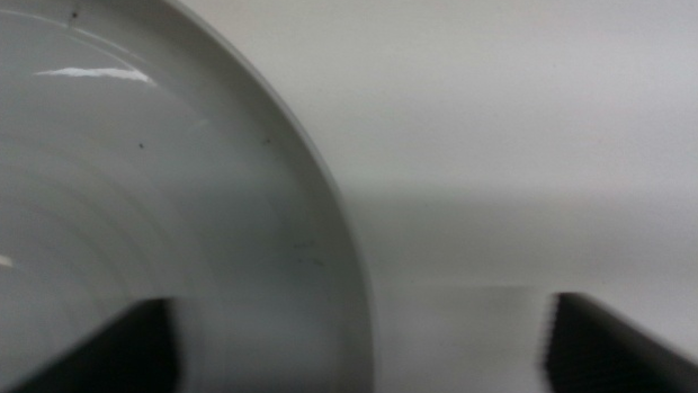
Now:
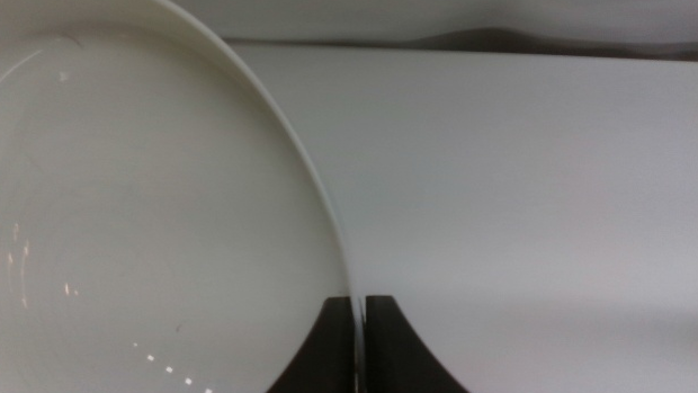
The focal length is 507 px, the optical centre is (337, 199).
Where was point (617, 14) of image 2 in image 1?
out of view
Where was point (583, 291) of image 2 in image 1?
out of view
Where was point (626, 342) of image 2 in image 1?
out of view
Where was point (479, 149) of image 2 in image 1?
out of view
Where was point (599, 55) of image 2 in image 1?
out of view
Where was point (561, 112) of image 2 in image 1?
out of view
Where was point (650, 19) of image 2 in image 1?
out of view
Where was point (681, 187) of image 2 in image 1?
out of view
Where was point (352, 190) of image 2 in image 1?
out of view
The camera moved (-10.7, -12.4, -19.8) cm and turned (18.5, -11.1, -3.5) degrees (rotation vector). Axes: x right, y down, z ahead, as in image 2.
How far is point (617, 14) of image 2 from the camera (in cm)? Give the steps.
Match in image 1: out of view, so can't triangulate
Depth by eye: about 37.0 cm
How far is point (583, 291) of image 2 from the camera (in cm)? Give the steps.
Match in image 1: out of view, so can't triangulate
Depth by eye: about 33.6 cm
